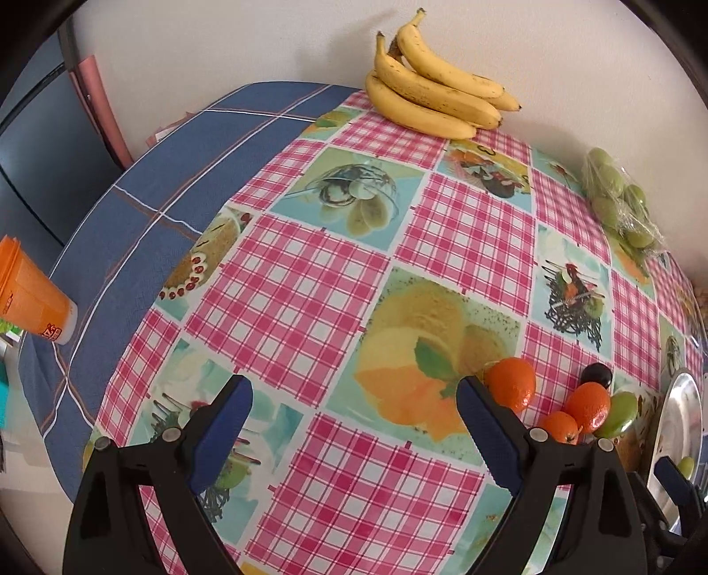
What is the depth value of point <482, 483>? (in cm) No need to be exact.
The distance between the lens and point <482, 483> is 14 cm.

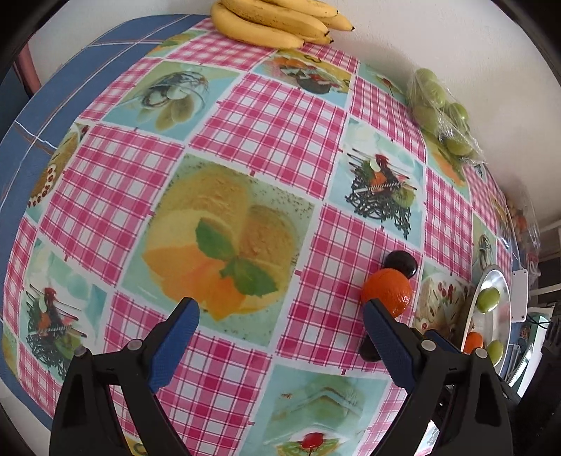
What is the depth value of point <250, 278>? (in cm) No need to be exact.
The distance between the lens and point <250, 278> is 15 cm.

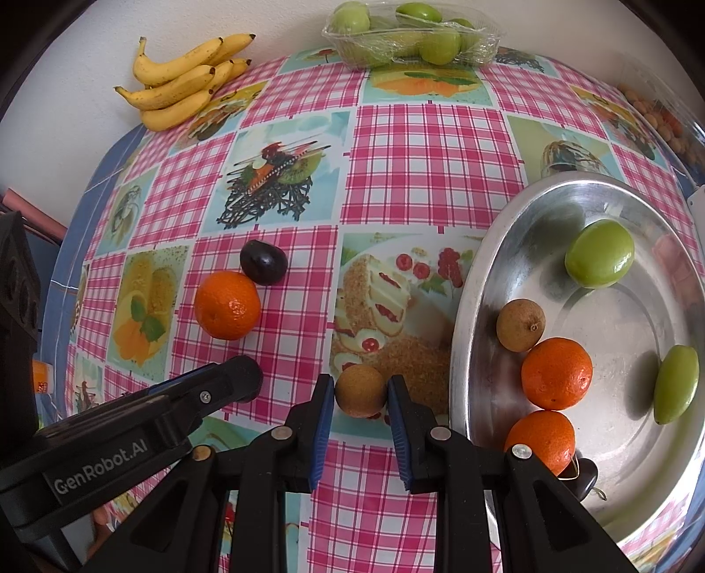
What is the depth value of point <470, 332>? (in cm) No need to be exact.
The distance between the lens and point <470, 332> is 10 cm.

